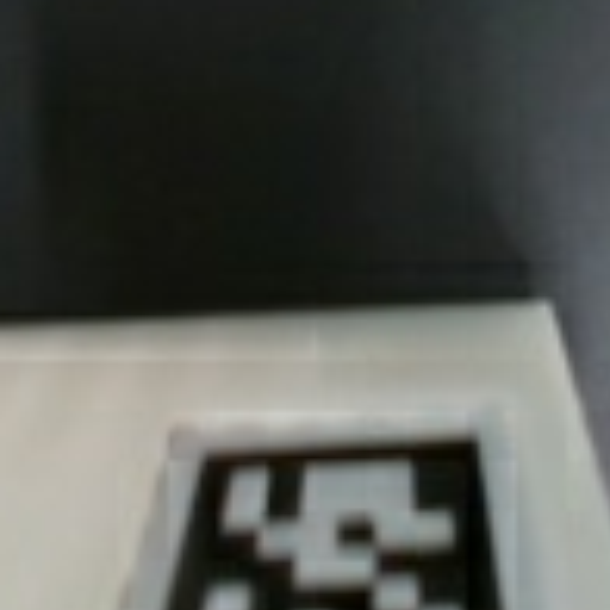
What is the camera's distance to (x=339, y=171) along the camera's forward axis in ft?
0.28

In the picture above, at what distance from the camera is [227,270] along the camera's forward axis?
0.09 meters

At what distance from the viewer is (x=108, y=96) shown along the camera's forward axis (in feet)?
0.28

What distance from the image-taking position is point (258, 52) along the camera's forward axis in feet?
0.28

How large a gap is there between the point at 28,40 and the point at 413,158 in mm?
33

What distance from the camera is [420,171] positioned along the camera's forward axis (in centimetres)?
8.5

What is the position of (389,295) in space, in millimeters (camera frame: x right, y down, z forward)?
(7, 0, 88)

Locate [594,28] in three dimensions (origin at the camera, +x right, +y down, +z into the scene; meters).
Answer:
(0.025, -0.013, 0.082)

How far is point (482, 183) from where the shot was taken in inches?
3.36

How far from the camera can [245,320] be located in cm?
8.9

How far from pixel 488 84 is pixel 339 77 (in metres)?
0.01

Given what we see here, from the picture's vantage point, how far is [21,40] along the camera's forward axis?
0.282ft

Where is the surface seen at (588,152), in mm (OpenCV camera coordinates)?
(25, -8, 84)

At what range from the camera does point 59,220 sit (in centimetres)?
8.8

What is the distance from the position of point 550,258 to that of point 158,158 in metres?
0.04
